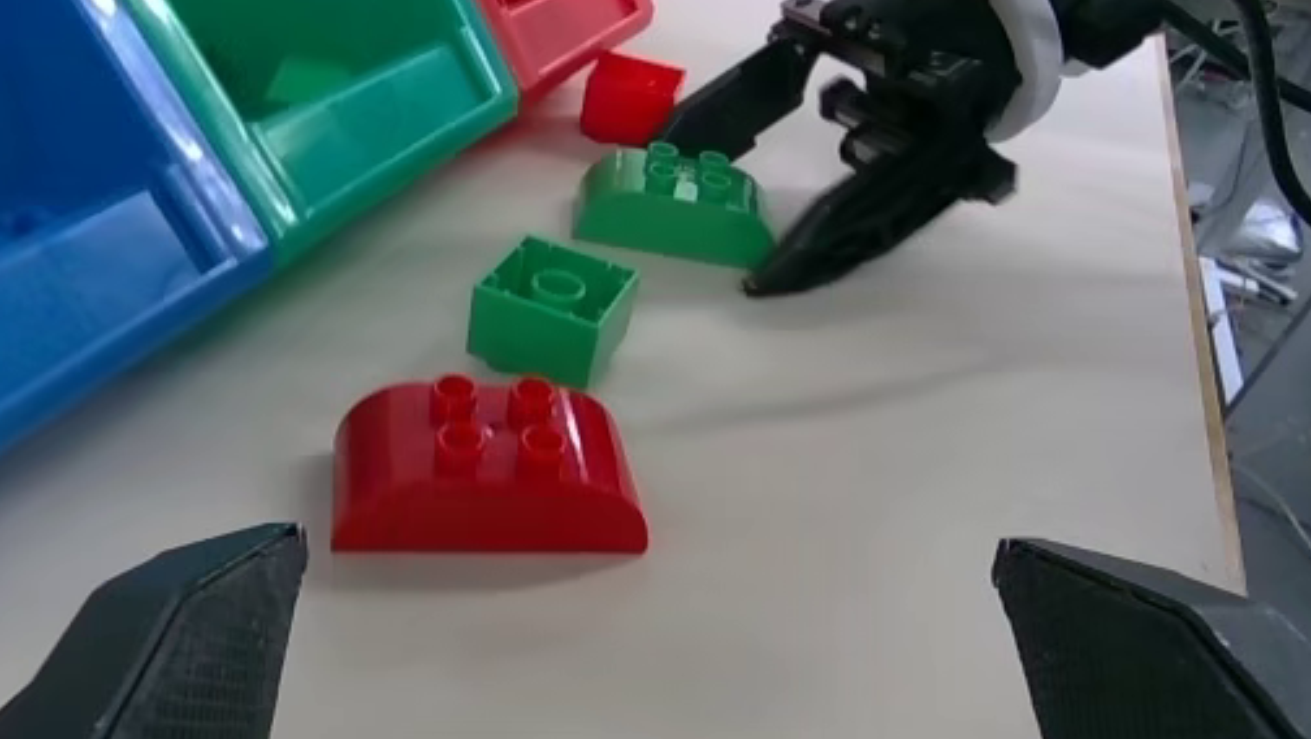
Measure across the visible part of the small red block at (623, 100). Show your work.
Real size: about 2.9 cm
Endpoints: (586, 92), (669, 111)
Apparent size = sqrt((669 - 586)^2 + (111 - 92)^2) = 85 px
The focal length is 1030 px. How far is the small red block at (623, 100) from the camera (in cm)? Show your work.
Depth = focal length * real size / apparent size = 1030 * 2.9 / 85 = 35.1 cm
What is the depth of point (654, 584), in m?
0.20
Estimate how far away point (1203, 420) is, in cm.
28.1
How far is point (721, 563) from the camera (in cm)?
21.1
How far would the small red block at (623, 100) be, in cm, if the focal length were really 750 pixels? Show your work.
Depth = focal length * real size / apparent size = 750 * 2.9 / 85 = 25.6 cm
